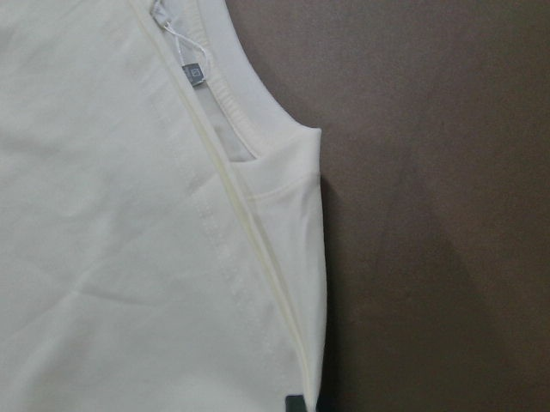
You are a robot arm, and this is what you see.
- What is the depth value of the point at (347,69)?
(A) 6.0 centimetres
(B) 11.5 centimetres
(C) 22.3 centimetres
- C
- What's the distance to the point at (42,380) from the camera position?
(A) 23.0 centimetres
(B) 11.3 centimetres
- A
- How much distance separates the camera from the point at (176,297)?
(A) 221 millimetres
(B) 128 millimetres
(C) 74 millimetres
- A
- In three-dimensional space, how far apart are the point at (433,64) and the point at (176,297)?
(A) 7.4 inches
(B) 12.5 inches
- A
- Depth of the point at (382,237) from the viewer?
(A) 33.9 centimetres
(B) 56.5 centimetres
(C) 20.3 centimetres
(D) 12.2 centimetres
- C
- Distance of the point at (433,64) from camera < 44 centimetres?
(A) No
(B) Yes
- B
